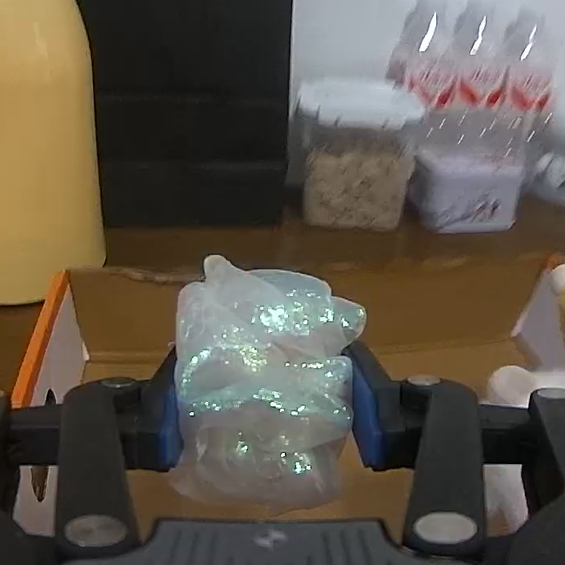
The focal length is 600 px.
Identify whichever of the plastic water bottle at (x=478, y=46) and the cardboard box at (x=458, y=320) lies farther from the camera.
the plastic water bottle
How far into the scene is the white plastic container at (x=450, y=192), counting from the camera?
approx. 57.1 cm
